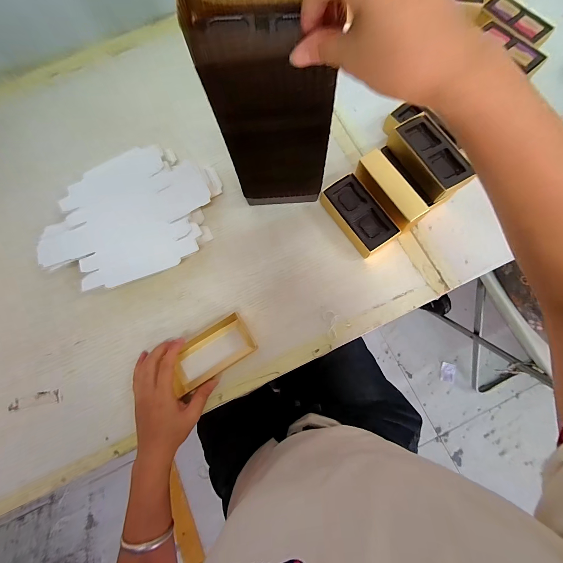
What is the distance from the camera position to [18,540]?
1005 mm

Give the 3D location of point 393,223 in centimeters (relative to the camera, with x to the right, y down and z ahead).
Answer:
(15.6, -8.0, 38.2)

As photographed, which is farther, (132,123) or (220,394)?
(132,123)

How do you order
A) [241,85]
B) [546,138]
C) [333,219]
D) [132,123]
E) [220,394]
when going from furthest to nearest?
[132,123], [333,219], [220,394], [241,85], [546,138]

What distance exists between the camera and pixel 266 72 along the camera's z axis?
9.72 inches

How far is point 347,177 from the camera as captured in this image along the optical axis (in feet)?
1.323

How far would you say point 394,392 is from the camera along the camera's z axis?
58.1cm

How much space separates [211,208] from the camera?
1.408ft

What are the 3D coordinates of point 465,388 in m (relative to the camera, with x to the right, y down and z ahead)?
(0.680, 0.395, 1.019)

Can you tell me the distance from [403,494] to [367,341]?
0.902m

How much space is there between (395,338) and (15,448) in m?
1.065

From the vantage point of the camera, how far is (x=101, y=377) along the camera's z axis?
385mm

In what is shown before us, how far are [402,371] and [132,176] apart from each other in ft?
3.478

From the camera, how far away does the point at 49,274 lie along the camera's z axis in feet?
1.276

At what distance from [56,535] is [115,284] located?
1.231 meters

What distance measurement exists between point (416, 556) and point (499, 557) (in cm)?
4.8

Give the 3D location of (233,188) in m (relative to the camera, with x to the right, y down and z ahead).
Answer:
(-0.078, -0.149, 0.440)

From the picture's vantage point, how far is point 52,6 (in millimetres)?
496

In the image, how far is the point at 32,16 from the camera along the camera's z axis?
490 mm

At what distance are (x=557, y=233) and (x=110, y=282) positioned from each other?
0.448 metres

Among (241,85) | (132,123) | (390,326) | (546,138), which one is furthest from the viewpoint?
(390,326)

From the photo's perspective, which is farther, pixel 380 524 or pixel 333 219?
pixel 333 219

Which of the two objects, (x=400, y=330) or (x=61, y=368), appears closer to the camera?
(x=61, y=368)
